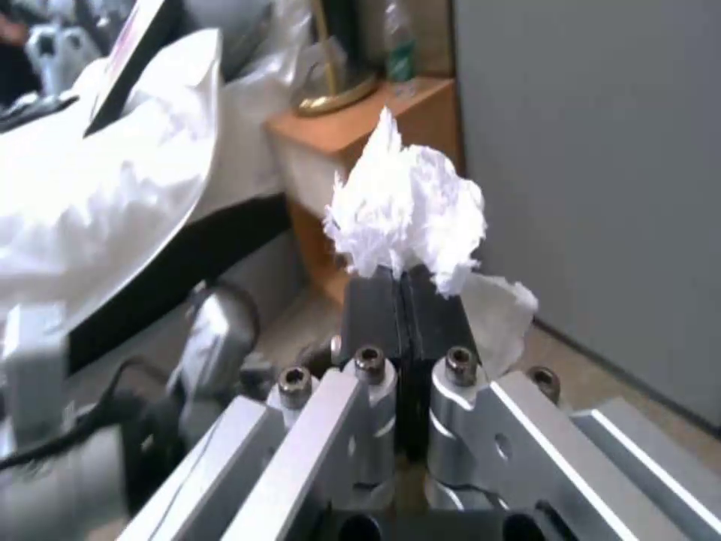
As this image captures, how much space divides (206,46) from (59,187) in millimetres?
375

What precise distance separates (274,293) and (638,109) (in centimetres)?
89.8

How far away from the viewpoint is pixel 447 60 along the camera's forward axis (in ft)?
2.578

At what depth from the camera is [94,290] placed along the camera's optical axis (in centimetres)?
76.8

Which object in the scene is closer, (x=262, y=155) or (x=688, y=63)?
(x=688, y=63)

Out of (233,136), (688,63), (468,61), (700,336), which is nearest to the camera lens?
(688,63)

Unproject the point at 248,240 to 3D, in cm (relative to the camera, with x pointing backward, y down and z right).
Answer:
(-100.9, -5.8, -31.0)

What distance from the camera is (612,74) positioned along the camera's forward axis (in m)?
0.529

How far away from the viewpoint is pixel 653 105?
1.651 ft

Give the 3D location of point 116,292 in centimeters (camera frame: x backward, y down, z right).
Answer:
(-78.8, 3.9, -52.9)

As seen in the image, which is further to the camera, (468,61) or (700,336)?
(468,61)

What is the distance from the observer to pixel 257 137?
0.953 metres

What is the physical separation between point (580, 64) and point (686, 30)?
131 mm

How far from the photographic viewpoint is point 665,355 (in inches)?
25.50

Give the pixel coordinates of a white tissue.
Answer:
(409,206)

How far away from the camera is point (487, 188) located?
83.7cm

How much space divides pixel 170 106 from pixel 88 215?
0.235 metres

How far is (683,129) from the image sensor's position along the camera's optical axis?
48.8 centimetres
